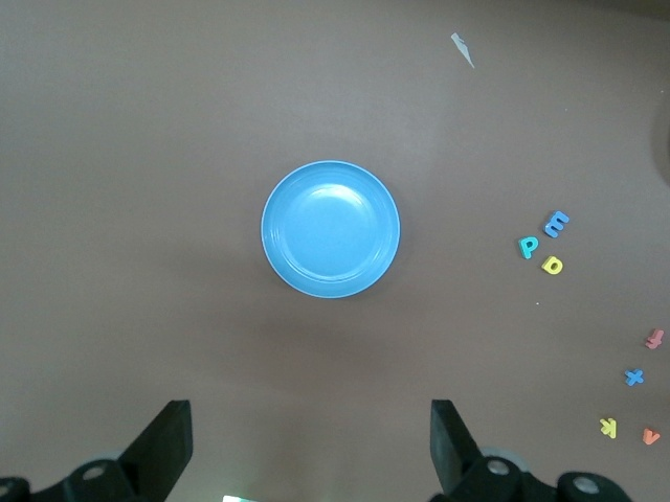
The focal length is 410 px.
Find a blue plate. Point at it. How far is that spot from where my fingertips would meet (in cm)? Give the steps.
Where the fingertips would meet: at (312, 408), depth ≈ 16.4 cm
Blue plate: at (331, 220), depth ≈ 59.4 cm
Forward = object depth − fingertip depth = 59.4 − 16.4 = 43.0 cm
Right of the fingertips ≈ 0.0 cm
Down from the fingertips ≈ -11.4 cm
Straight-line distance = √(forward² + right² + down²) = √(43.0² + 0.0² + (-11.4)²) = 44.5 cm
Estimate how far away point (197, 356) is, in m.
0.635
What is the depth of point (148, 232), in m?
0.599
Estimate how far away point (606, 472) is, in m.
0.683
